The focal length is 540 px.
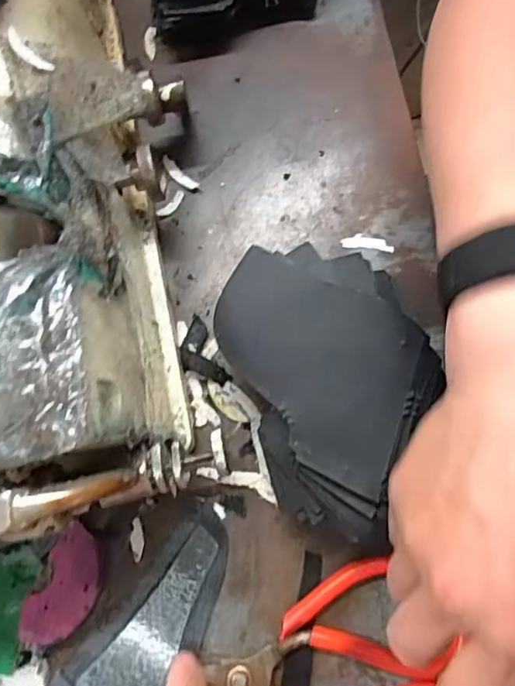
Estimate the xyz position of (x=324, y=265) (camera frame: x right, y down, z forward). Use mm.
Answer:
(40, -50, 304)

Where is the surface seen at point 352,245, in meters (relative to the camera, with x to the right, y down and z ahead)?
(0.064, -0.071, 0.348)

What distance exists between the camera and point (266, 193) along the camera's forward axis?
359mm

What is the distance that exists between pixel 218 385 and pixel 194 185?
0.14 m

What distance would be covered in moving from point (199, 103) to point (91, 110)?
0.458ft

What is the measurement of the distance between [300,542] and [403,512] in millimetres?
124

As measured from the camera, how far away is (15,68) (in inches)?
9.30

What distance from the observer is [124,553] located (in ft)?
1.07

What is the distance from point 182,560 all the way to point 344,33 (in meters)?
0.37

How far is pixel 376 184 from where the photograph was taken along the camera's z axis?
1.165 feet

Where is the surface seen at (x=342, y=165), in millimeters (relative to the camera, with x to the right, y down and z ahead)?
(61, -130, 359)

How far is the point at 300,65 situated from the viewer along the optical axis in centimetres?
37.0

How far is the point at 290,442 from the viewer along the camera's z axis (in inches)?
11.09

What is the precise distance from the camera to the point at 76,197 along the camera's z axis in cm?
24.8

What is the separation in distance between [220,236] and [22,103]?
0.15 meters

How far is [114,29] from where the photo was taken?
36.8 centimetres

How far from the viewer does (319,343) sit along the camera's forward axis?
0.29 m

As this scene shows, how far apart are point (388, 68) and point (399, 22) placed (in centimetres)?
59.5
